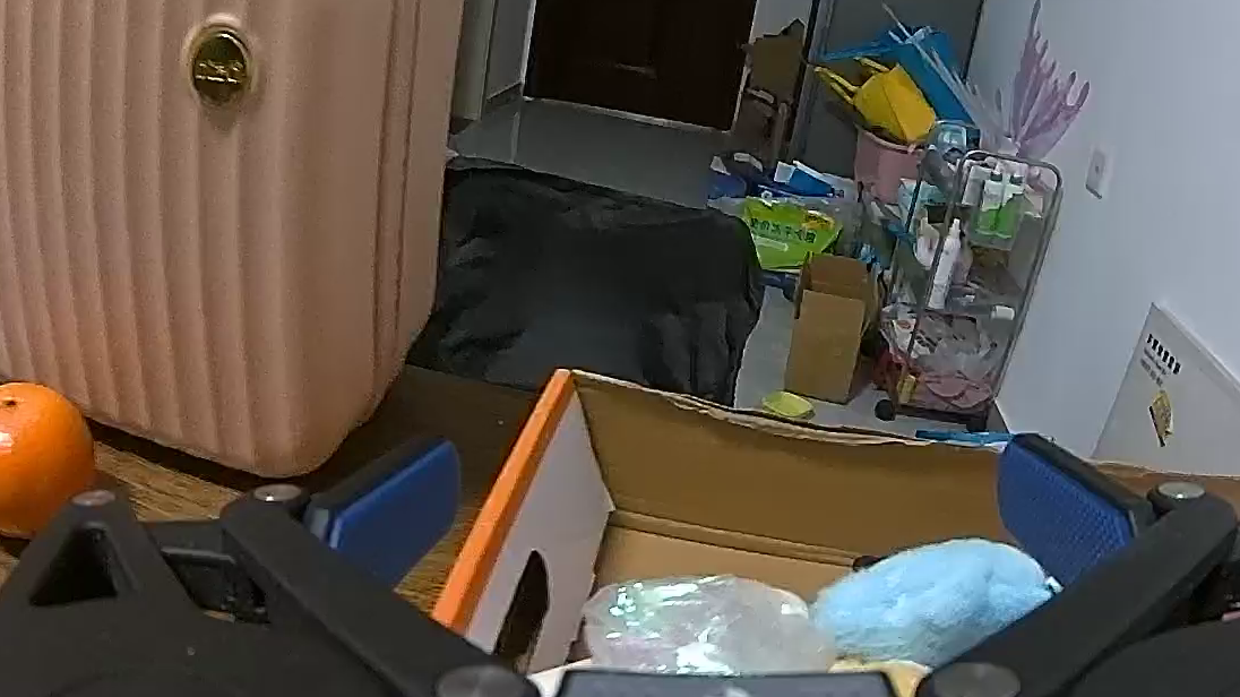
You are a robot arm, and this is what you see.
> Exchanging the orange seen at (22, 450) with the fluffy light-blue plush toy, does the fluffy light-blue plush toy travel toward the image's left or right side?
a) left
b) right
a) left
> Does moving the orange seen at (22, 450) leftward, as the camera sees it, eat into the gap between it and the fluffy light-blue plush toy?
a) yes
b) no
b) no
